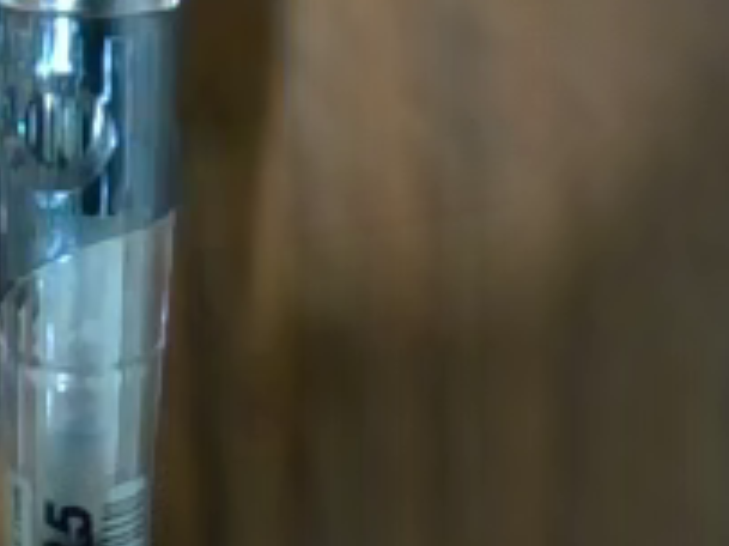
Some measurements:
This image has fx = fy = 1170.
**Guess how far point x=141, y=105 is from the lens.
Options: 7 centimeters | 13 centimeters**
7 centimeters

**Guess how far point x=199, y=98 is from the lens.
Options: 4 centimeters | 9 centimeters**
9 centimeters

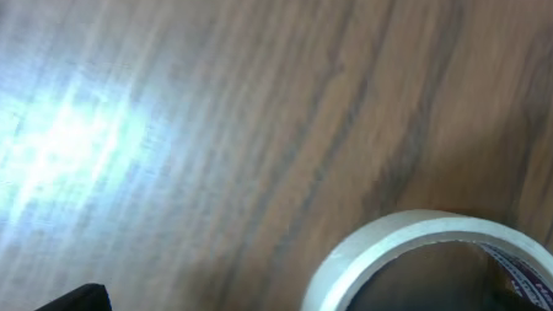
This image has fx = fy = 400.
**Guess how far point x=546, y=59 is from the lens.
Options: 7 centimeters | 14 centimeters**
14 centimeters

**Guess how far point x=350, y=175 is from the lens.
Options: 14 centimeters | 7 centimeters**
14 centimeters

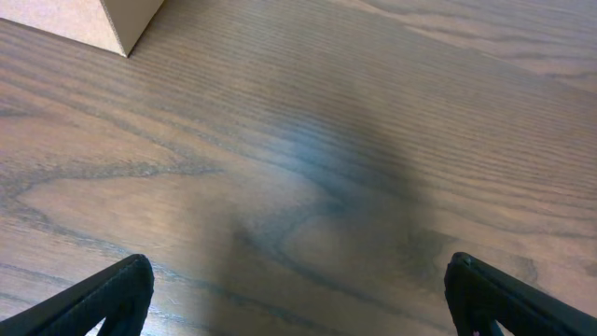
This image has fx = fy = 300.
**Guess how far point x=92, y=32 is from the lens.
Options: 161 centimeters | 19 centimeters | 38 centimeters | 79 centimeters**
19 centimeters

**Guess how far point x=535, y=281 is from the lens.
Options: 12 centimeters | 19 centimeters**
19 centimeters

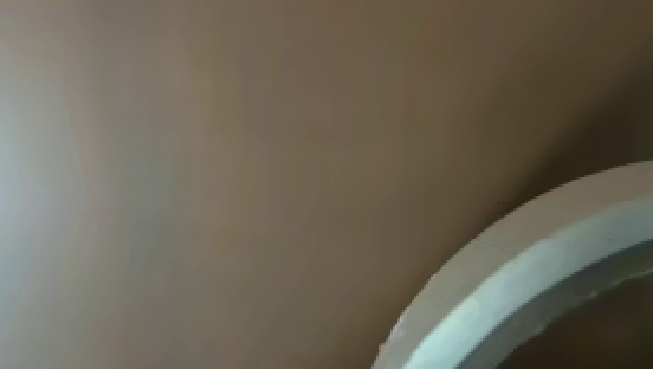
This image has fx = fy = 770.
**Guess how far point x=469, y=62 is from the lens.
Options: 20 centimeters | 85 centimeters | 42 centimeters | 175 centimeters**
20 centimeters

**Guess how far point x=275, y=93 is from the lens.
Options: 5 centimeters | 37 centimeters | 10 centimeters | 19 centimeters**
19 centimeters

